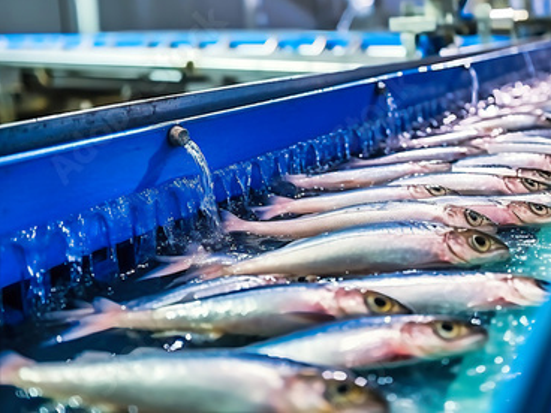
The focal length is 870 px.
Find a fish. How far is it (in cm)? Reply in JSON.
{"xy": [360, 253], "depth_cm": 59.7}
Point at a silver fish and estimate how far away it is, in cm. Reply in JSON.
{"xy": [241, 311], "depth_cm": 52.3}
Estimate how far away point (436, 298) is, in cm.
53.5
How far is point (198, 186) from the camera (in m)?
0.71
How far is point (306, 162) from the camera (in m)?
0.87
